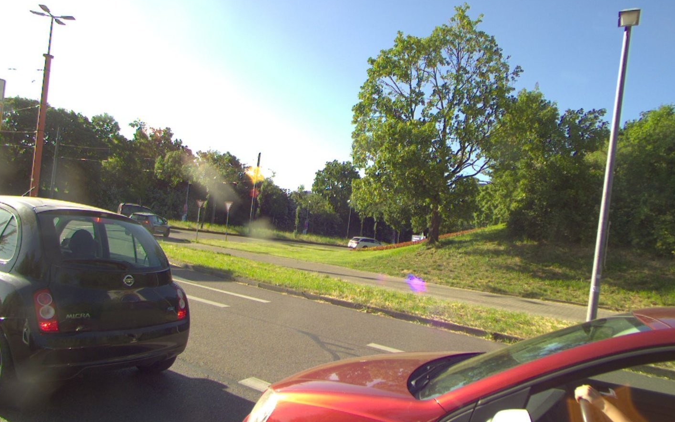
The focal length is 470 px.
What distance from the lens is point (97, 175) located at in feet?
231

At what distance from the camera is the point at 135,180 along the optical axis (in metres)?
68.9

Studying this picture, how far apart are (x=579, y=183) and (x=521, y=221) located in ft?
9.92

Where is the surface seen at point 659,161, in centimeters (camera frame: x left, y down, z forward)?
(-1285, -184, 1954)

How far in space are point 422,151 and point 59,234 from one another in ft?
59.4

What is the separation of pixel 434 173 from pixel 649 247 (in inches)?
330

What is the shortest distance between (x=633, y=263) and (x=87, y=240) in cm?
1892

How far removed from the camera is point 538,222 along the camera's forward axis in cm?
2099

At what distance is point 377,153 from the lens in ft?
71.9

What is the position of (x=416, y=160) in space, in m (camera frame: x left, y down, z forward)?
(-3.59, -2.21, 22.01)

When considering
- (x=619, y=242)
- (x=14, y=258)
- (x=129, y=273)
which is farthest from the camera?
(x=619, y=242)

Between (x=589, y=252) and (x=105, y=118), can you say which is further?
(x=105, y=118)

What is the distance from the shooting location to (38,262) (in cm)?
334

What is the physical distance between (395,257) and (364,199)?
410cm

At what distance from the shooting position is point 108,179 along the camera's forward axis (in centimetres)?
7065

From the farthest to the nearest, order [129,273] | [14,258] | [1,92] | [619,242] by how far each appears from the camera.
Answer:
[1,92] > [619,242] > [14,258] > [129,273]

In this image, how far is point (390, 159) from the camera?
20.2 meters

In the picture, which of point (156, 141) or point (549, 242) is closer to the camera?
point (549, 242)

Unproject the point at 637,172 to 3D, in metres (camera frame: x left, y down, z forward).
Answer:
(-11.94, -1.46, 19.48)

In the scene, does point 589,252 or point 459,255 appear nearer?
point 589,252

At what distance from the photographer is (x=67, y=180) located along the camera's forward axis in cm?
6354

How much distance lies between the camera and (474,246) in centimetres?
2282

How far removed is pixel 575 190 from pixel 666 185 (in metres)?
3.20
